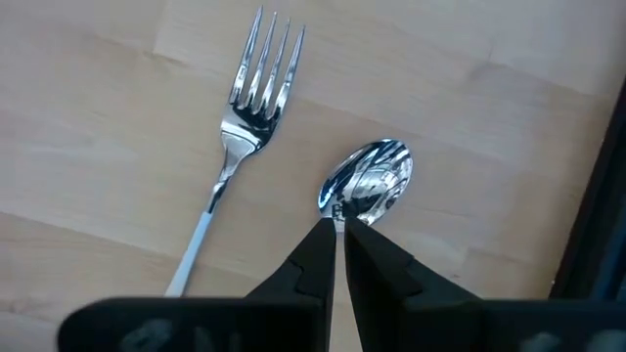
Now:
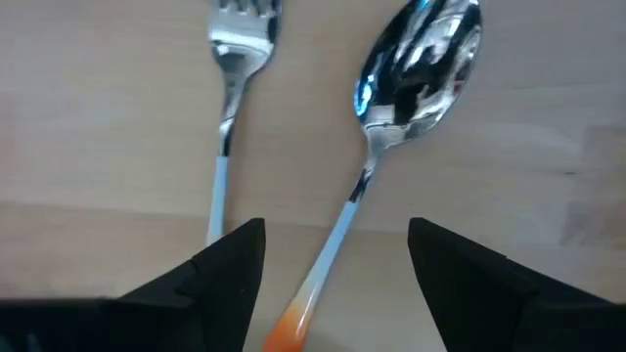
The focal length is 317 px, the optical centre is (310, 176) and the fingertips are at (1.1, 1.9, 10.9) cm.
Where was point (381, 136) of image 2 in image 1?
[335, 224]
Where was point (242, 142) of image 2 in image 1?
[224, 206]
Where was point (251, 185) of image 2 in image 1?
[224, 241]
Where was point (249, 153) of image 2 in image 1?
[228, 217]
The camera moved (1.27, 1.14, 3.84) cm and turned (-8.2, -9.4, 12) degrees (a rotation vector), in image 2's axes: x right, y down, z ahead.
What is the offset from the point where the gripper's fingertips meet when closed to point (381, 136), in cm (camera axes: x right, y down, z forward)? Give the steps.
Same point in image 1: (335, 224)
Lens distortion: small
With the camera's turn undone = (335, 224) rotated by (8.2, 9.4, -12) degrees = (393, 167)
Parallax in y = 167 − 136 = 31 px
Pixels from centre = 167 − 176 = -9 px
Depth = (focal length × move down − pixels from centre × move ahead) ÷ parallax = (317 × 1.14 − (-9) × 3.84) ÷ 31 = (361.38 − (-34.56)) ÷ 31 = 395.94 ÷ 31 = 12.8 cm
Right of the camera = (x − centre x) × depth ÷ focal length = (381 − 310) × 12.8 ÷ 317 = 2.9 cm
Down from the camera = (y − centre y) × depth ÷ focal length = (136 − 176) × 12.8 ÷ 317 = -1.6 cm
From the fingertips = (right, down, depth) − fingertips = (2.9, -1.6, 12.8) − (1.1, 1.9, 10.9) = (1.8, -3.5, 1.9) cm
If I closed now, would that point be between the fingertips? no
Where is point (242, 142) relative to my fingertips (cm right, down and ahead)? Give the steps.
Same point in image 1: (224, 206)
Lens distortion: small
With the camera's turn undone = (224, 206) rotated by (8.2, 9.4, -12) degrees = (281, 172)
Parallax in x = 281 − 242 = 39 px
Pixels from centre = 281 − 310 = -29 px
Depth = (focal length × move right − pixels from centre × move ahead) ÷ parallax = (317 × 1.27 − (-29) × 3.84) ÷ 39 = (402.59 − (-111.36)) ÷ 39 = 513.95 ÷ 39 = 13.2 cm
Right of the camera = (x − centre x) × depth ÷ focal length = (242 − 310) × 13.2 ÷ 317 = -2.8 cm
Down from the camera = (y − centre y) × depth ÷ focal length = (142 − 176) × 13.2 ÷ 317 = -1.4 cm
From the fingertips = (right, down, depth) − fingertips = (-2.8, -1.4, 13.2) − (1.1, 1.9, 10.9) = (-3.9, -3.3, 2.3) cm
If I closed now, would that point be between the fingertips? no
